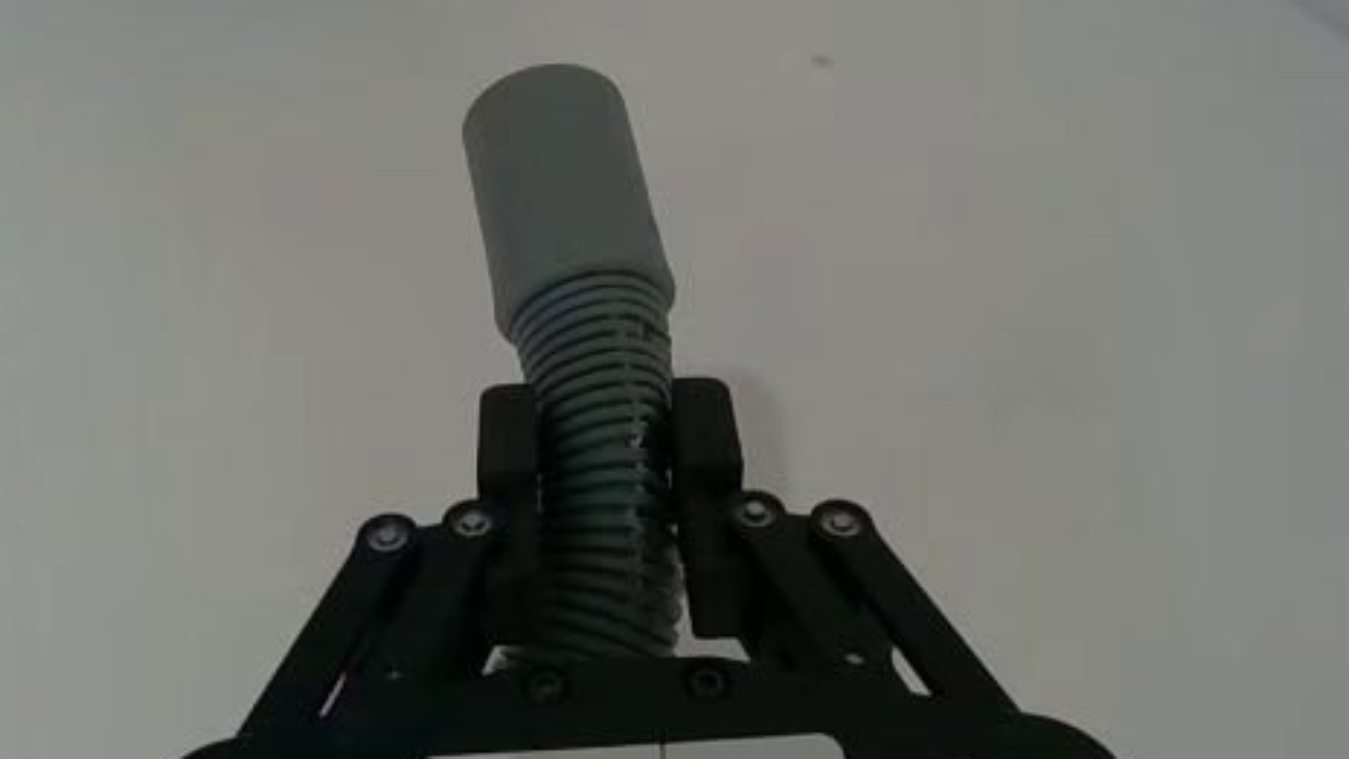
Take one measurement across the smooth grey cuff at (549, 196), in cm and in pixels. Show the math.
True size ≈ 2.7 cm
Endpoints: (477, 212), (642, 178)
Size in pixels = sqrt((642 - 477)^2 + (212 - 178)^2) = 168 px
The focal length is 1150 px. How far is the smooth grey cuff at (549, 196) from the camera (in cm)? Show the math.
Depth = focal length * true size / size in pixels = 1150 * 2.7 / 168 = 18.5 cm
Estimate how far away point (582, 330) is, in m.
0.171
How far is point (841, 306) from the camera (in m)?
0.260
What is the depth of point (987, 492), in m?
0.235
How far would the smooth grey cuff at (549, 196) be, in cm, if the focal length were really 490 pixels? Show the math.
Depth = focal length * true size / size in pixels = 490 * 2.7 / 168 = 7.9 cm
